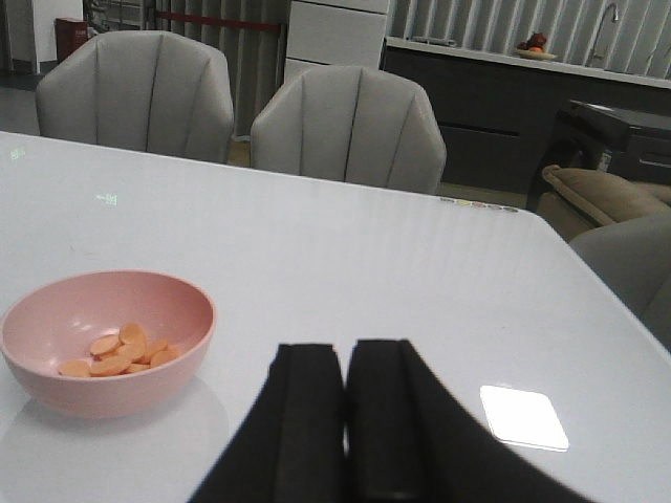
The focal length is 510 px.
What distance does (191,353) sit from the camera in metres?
0.323

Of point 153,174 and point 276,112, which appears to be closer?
point 153,174

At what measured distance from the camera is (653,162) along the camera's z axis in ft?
5.274

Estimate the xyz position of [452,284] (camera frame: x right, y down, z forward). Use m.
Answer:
(0.139, 0.053, 0.599)

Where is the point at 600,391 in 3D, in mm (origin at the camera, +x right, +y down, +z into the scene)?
(231, 131, 449)

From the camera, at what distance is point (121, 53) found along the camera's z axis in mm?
1314

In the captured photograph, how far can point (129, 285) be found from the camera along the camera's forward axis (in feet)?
1.344

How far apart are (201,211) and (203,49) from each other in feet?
2.615

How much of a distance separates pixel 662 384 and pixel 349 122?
98.6cm

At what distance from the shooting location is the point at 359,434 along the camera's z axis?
0.264ft

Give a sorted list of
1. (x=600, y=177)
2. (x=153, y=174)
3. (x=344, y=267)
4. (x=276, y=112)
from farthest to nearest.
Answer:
(x=600, y=177), (x=276, y=112), (x=153, y=174), (x=344, y=267)

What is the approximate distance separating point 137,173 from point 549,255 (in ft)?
2.033

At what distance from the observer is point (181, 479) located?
0.308 m

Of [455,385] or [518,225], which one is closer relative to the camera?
[455,385]

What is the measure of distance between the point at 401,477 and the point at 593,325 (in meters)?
0.558

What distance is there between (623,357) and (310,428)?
0.519 meters

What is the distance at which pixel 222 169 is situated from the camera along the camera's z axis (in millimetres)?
879

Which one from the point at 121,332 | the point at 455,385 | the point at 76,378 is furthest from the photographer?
the point at 455,385

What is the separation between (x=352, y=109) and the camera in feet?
4.333

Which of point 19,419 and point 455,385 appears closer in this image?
point 19,419

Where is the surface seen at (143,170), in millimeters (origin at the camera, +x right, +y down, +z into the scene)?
(-299, -109, 817)

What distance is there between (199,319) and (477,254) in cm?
42.7

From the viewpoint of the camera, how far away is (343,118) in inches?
51.78
